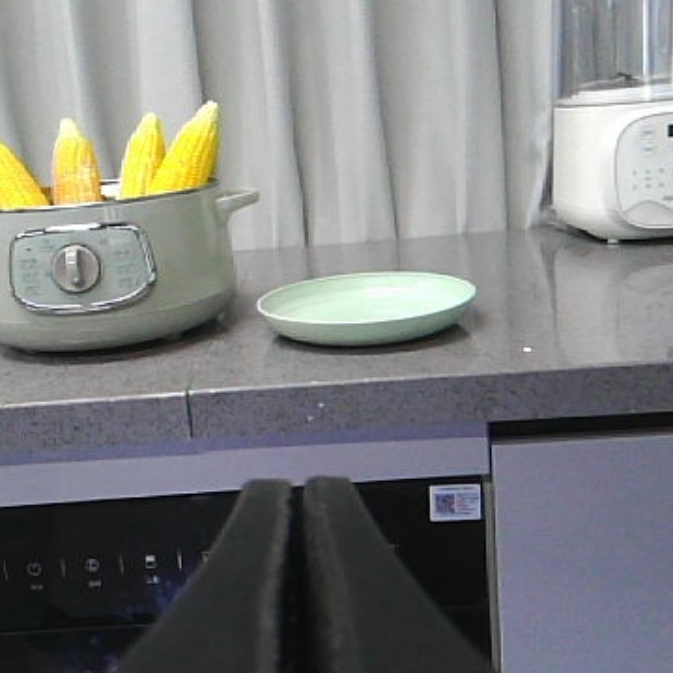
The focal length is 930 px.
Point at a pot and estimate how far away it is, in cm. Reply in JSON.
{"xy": [105, 273], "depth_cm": 78.2}
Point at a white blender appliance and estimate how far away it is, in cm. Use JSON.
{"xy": [649, 152], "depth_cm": 108.0}
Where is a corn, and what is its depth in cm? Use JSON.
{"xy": [10, 186], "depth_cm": 88.9}
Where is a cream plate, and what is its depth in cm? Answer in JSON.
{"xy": [359, 307], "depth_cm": 89.2}
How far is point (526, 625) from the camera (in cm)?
75.9
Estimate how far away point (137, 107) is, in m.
1.30
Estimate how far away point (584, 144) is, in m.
1.14
